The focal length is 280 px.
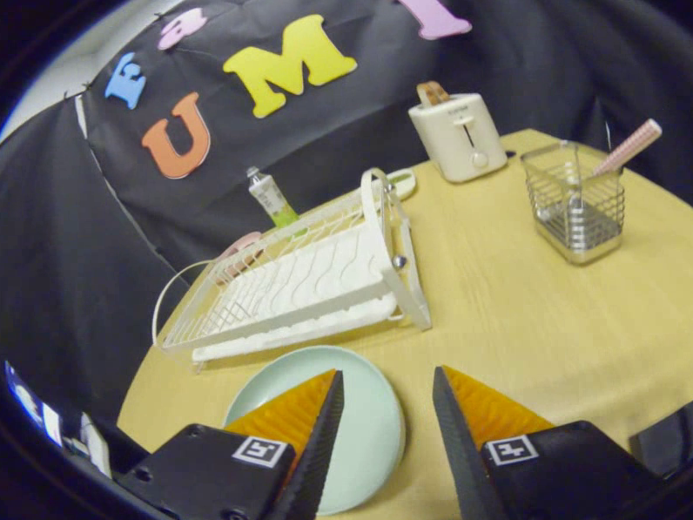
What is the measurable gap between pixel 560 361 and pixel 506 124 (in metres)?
0.755

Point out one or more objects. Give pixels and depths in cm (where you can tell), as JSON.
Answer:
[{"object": "wire basket", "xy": [577, 204]}, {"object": "pink checked handle", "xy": [628, 148]}, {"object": "white dish rack", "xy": [297, 287], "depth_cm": 43.3}, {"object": "cream toaster", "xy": [457, 135], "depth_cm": 39.1}, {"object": "wooden table", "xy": [567, 326], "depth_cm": 16.1}, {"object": "pale green plate", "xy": [366, 429], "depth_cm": 18.1}]

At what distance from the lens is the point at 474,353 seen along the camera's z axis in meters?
0.195

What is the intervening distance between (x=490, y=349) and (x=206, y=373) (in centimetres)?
41.6

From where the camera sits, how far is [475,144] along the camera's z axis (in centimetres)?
39.0

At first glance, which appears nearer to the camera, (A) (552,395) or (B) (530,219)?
(A) (552,395)

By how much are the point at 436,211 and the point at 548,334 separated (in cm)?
32.3

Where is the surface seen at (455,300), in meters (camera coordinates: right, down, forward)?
(0.105, 0.046, 0.256)

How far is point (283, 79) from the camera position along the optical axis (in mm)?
620

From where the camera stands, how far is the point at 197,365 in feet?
1.366

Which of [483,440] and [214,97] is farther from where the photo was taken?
[214,97]

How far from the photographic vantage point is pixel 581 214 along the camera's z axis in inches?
7.08

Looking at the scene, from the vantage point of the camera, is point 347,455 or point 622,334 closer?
point 622,334

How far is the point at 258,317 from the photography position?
420 mm

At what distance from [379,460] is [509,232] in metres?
0.307

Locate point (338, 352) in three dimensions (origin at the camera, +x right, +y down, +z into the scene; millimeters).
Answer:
(-10, 97, 247)

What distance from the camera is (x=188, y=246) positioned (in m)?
1.008

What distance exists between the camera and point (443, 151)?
425mm
